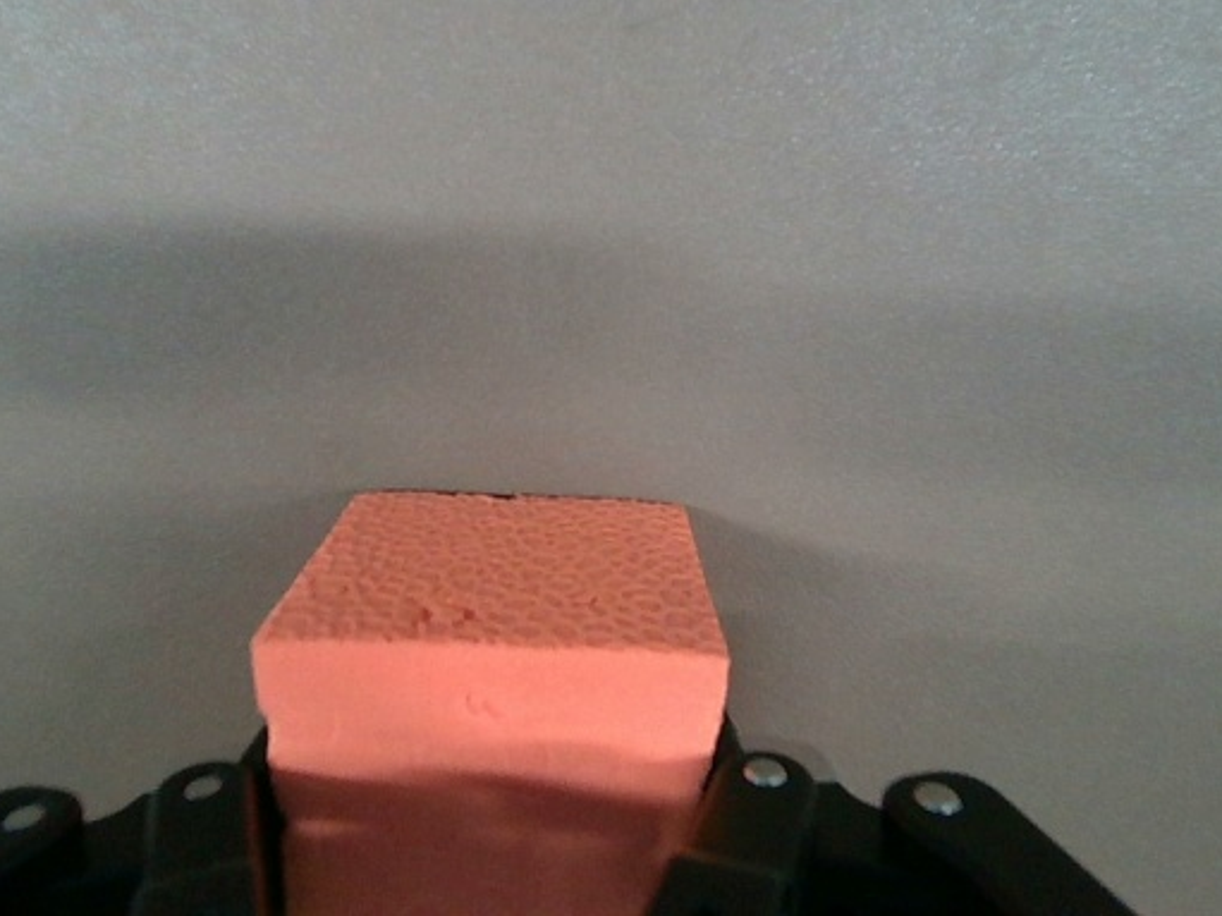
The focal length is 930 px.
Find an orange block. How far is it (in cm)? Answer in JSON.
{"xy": [493, 675], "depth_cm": 11.4}
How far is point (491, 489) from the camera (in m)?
0.173
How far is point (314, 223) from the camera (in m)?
0.167
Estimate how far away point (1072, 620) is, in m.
0.170
